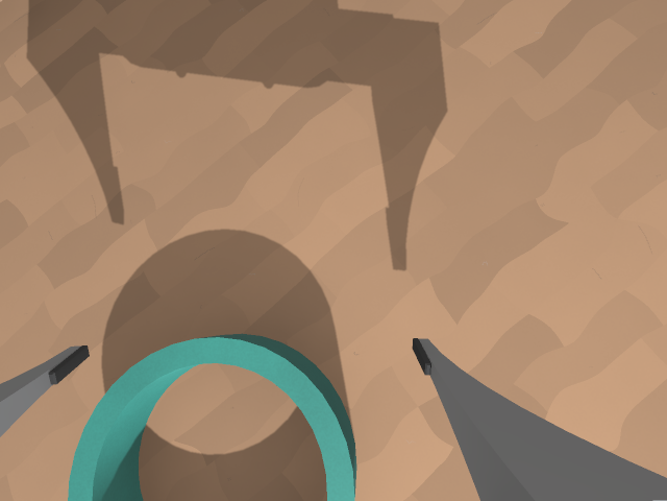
What's the as-the-crow-flies distance from the surface at (77,209) to the surface at (390,2)?
=> 16.9 centimeters
How far is it from the surface at (345,22) over to the surface at (49,407)?
=> 20.8 centimeters
how far is the surface at (590,256) from the surface at (42,237) in real life
=> 22.9 centimeters
The surface at (49,407) is less than 9.3 centimeters from camera, true? Return a boolean.
=> False
The surface at (390,2) closer than 30 centimeters to the lens? Return a boolean.
=> True
From this vantage point, how far off is the surface at (408,191)?
=> 14.9 centimeters
What distance separates the surface at (345,22) from the camera?
=> 16.6 centimeters
